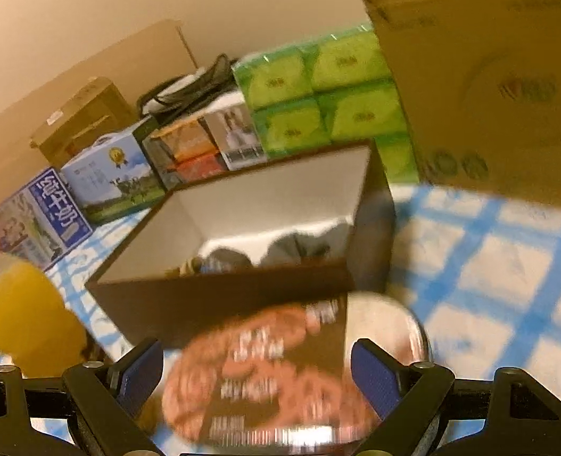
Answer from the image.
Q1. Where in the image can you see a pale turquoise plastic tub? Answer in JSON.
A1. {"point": null}

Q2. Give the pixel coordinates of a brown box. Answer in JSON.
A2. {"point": [258, 297]}

